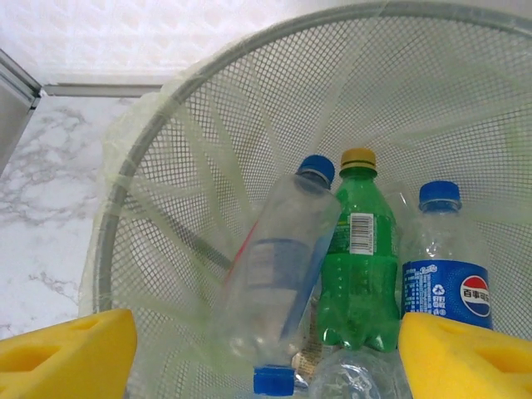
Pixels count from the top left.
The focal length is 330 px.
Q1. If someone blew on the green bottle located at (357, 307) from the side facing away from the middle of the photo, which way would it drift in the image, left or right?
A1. left

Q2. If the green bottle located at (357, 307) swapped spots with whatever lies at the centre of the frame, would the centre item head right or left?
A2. right

